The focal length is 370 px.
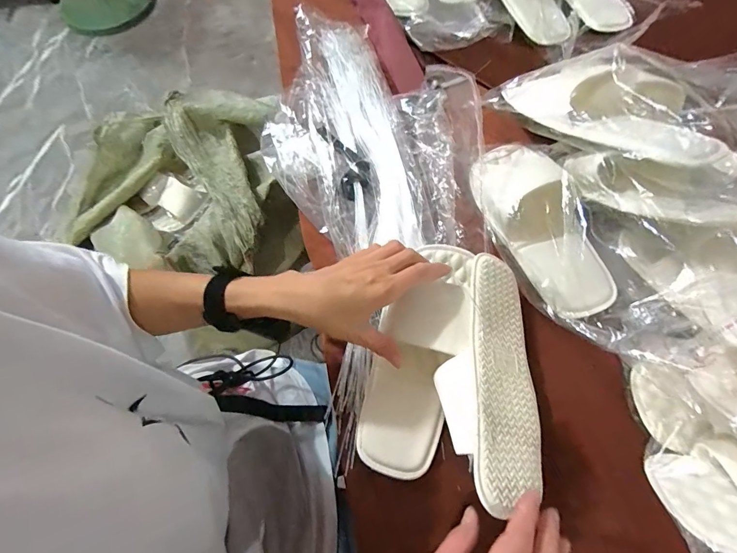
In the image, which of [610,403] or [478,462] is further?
[610,403]

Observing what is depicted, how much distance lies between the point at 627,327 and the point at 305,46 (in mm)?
512

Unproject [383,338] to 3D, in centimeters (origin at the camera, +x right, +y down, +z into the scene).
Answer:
(1.3, 5.6, 33.3)

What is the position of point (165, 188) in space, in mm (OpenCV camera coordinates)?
(-493, -214, 899)

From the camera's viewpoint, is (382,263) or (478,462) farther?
(382,263)

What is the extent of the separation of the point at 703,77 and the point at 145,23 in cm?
219.8

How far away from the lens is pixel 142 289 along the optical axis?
0.351m

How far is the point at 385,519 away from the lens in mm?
555

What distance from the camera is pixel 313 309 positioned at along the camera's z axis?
0.315 metres

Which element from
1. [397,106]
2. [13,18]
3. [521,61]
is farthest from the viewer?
[13,18]

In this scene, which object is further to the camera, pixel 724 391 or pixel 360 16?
pixel 360 16

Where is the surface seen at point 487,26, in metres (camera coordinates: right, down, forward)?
(0.185, -0.388, 0.574)

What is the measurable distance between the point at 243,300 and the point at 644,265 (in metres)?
0.404

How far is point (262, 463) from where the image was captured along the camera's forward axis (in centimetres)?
45.5

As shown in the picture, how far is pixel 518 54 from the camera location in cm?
58.6

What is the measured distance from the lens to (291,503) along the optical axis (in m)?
0.493

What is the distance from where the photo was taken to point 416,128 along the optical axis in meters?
0.507

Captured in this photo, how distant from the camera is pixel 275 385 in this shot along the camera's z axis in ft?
1.886

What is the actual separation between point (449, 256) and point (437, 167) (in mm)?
149

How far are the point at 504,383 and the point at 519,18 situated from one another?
57.0cm

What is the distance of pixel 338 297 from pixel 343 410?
0.452 feet

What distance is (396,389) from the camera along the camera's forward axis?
38.5cm

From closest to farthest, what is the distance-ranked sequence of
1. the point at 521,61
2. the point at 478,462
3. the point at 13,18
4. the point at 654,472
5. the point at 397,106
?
the point at 478,462
the point at 654,472
the point at 397,106
the point at 521,61
the point at 13,18
